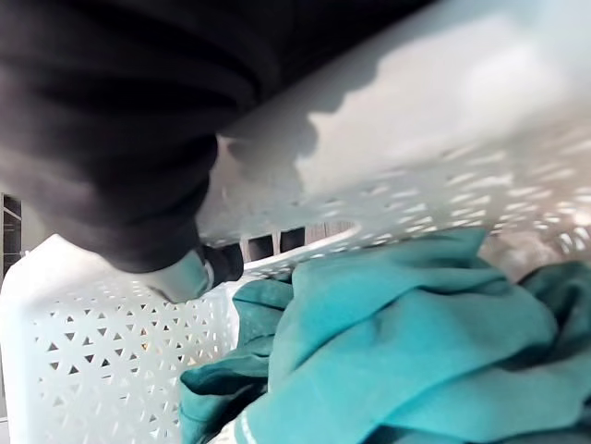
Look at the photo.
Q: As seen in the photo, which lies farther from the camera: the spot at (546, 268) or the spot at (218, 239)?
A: spot at (546, 268)
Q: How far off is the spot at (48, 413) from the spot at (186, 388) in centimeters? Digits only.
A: 7.0
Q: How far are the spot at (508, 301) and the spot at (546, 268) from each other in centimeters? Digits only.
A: 6.0
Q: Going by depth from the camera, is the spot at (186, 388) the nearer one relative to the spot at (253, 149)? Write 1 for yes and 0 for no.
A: 0
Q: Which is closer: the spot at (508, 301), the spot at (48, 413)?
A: spot at (508, 301)
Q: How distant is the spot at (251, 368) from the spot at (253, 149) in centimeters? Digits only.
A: 14.8
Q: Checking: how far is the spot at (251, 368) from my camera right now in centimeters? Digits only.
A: 17.2
